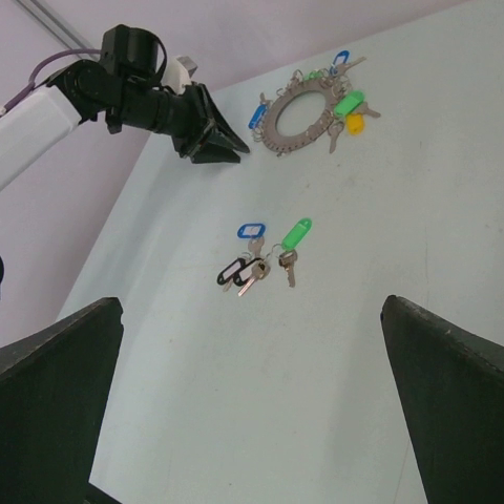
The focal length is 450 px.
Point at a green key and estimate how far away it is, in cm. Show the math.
Location: (353, 100)
Opposite edges: (335, 116), (362, 92)
Size in the image = √((362 - 335)² + (116 - 92)²) = 36 px
Actual size ≈ 4.7 cm
Depth = focal length × actual size / size in the image = 450 × 4.7 / 36 = 58.8 cm
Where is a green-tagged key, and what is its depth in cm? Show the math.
Location: (294, 236)
Opposite edges: (284, 249), (309, 219)
Size in the image = √((309 - 284)² + (249 - 219)²) = 39 px
Actual size ≈ 4.8 cm
Depth = focal length × actual size / size in the image = 450 × 4.8 / 39 = 55.4 cm
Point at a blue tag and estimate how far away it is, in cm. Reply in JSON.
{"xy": [251, 230], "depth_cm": 61.6}
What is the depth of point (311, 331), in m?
0.478
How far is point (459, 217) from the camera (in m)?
0.438
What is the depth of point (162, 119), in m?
0.612
